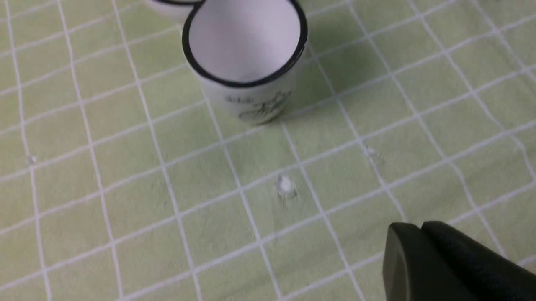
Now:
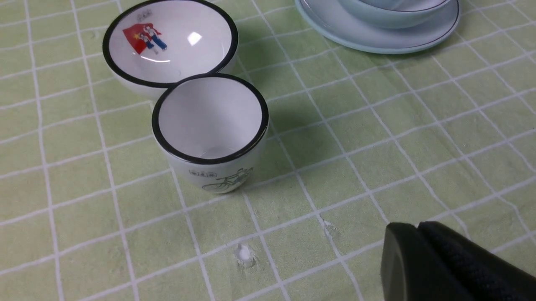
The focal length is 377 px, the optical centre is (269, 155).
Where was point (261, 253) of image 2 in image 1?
[302, 184]
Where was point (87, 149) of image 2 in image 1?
[118, 83]
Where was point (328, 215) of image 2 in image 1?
[372, 142]
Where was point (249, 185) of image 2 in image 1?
[287, 114]
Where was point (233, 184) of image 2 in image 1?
[270, 111]
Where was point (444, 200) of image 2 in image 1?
[501, 120]
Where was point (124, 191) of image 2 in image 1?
[161, 125]
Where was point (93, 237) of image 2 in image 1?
[136, 172]
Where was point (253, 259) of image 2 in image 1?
[294, 190]
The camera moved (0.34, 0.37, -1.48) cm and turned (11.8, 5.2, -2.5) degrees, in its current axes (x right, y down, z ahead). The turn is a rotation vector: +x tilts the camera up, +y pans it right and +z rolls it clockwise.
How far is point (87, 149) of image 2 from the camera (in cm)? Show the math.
Match in image 1: (118, 83)
Lens distortion: small
Corrected for the turn = (118, 83) rotated by (-11.8, -5.2, 2.5) degrees = (82, 153)
Disparity in x = 82 - 87 = -5 px, too small to triangulate
Estimated depth ≈ 32.1 cm
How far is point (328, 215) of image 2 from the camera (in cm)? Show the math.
Match in image 1: (372, 142)
Lens distortion: small
Corrected for the turn = (372, 142) rotated by (-11.8, -5.2, 2.5) degrees = (336, 224)
Disparity in y = 224 - 215 = 9 px, too small to triangulate
Estimated depth ≈ 29.5 cm
